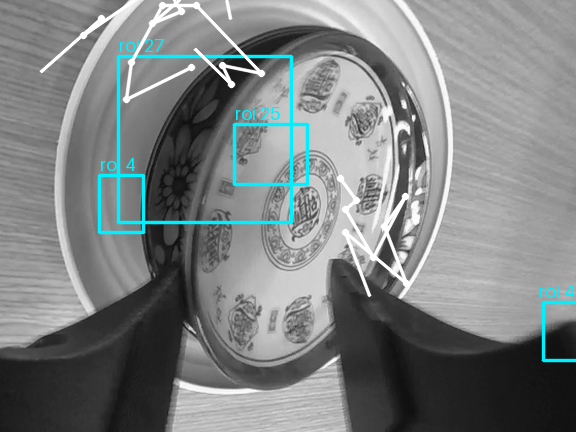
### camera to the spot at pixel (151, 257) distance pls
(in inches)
5.8 inches

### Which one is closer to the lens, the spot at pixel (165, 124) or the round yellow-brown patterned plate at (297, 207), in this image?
the spot at pixel (165, 124)

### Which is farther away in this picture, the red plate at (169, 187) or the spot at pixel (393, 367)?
the red plate at (169, 187)

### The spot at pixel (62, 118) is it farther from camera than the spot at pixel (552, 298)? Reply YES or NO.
NO

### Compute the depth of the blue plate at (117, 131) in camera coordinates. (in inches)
5.8 inches

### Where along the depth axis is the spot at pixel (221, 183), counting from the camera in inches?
5.4 inches

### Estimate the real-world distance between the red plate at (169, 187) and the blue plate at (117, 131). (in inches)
1.3 inches

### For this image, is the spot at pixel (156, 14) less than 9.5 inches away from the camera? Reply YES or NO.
YES

